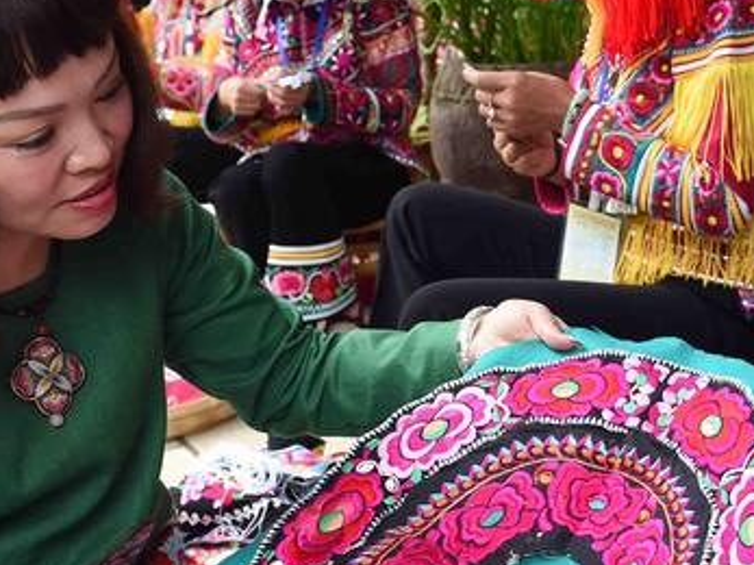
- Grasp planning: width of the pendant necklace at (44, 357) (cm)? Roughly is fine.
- 5 cm
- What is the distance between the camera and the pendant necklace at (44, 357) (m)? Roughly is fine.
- 1.38 m
